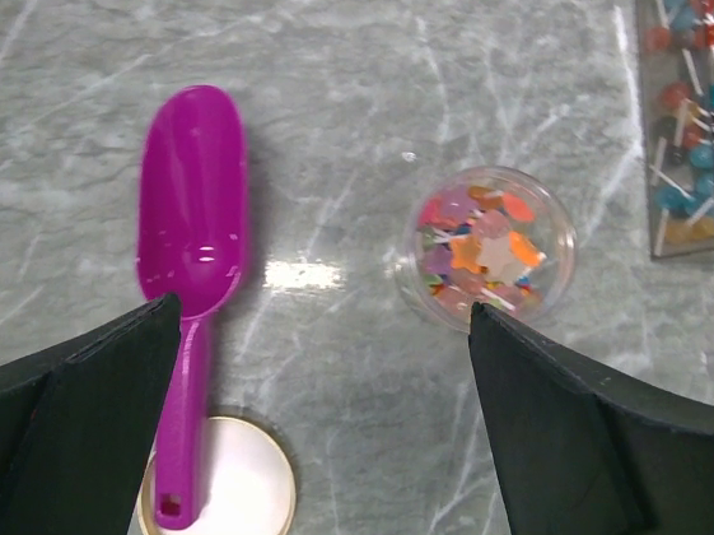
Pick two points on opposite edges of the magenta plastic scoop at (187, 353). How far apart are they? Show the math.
Real size ≈ 22.9 cm
Endpoints: (180, 529), (200, 85)
Apparent size = sqrt((200 - 180)^2 + (529 - 85)^2) = 444 px
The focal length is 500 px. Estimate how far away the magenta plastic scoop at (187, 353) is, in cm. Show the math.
Distance = focal length * real size / apparent size = 500 * 22.9 / 444 = 25.8 cm
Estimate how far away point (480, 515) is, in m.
0.282
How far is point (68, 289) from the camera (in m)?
0.293
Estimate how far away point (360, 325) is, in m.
0.294
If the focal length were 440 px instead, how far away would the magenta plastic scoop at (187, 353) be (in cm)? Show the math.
Distance = focal length * real size / apparent size = 440 * 22.9 / 444 = 22.7 cm
